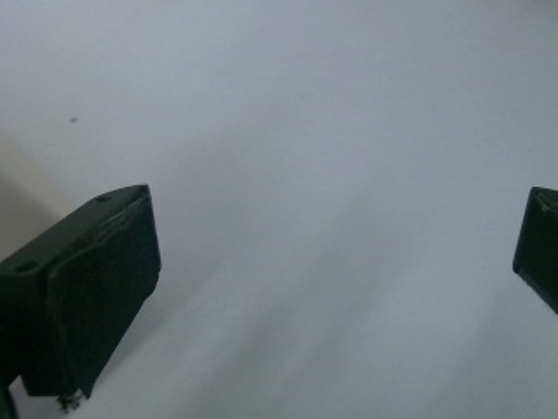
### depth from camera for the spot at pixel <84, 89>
Estimated at 230 mm.

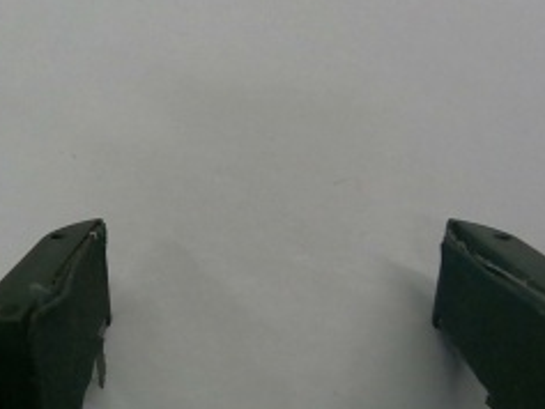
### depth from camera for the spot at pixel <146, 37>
Estimated at 164 mm.

